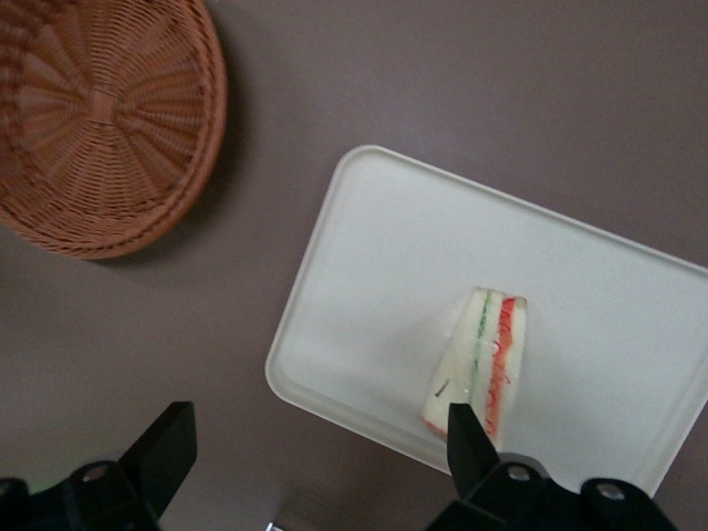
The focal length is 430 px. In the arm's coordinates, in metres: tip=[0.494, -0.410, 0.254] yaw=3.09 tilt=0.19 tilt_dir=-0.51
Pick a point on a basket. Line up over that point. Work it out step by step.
Basket: pixel (114, 83)
Going straight down, the gripper lands at: (387, 303)
Error right in the image ≈ -0.267 m
Error up in the image ≈ 0.218 m
Image right, in the arm's axes = (cos(yaw), sin(yaw)) = (cos(3.09), sin(3.09)) = (-0.999, 0.052)
Image up, in the arm's axes = (-sin(yaw), cos(yaw)) = (-0.052, -0.999)
Move = error right * image right + error up * image up = -0.267 * (-0.999, 0.052) + 0.218 * (-0.052, -0.999) = (0.255, -0.232) m
Goal = tip + move = (0.494, -0.410) + (0.255, -0.232) = (0.749, -0.642) m
Distance to move = sqrt(0.255^2 + (-0.232)^2) = 0.345 m
Lined up before the move (within 0.02 m)? 0.345 >= 0.02, so no
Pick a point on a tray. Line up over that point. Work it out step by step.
Tray: pixel (409, 235)
Going straight down, the gripper lands at: (387, 303)
Error right in the image ≈ 0.022 m
Error up in the image ≈ 0.066 m
Image right, in the arm's axes = (cos(yaw), sin(yaw)) = (cos(3.09), sin(3.09)) = (-0.999, 0.052)
Image up, in the arm's axes = (-sin(yaw), cos(yaw)) = (-0.052, -0.999)
Move = error right * image right + error up * image up = 0.022 * (-0.999, 0.052) + 0.066 * (-0.052, -0.999) = (-0.025, -0.065) m
Goal = tip + move = (0.494, -0.410) + (-0.025, -0.065) = (0.469, -0.475) m
Distance to move = sqrt((-0.025)^2 + (-0.065)^2) = 0.070 m
Lined up before the move (within 0.02 m)? 0.070 >= 0.02, so no
